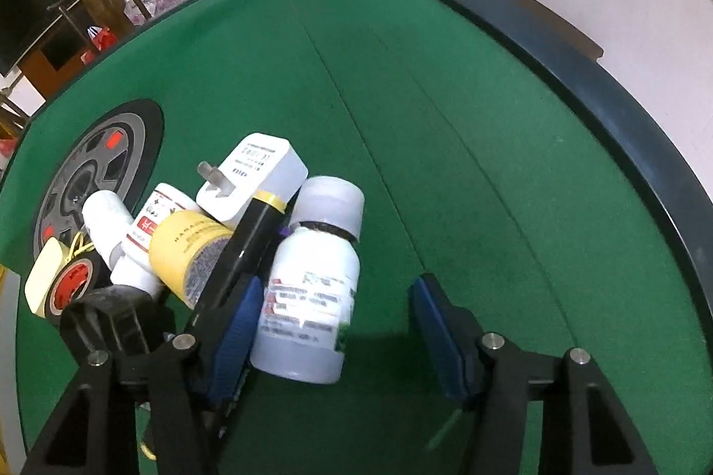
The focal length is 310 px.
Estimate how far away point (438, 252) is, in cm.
12.9
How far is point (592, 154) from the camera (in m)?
0.133
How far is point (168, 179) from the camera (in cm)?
18.9
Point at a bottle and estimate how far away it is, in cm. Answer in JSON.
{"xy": [304, 323], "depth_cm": 9.5}
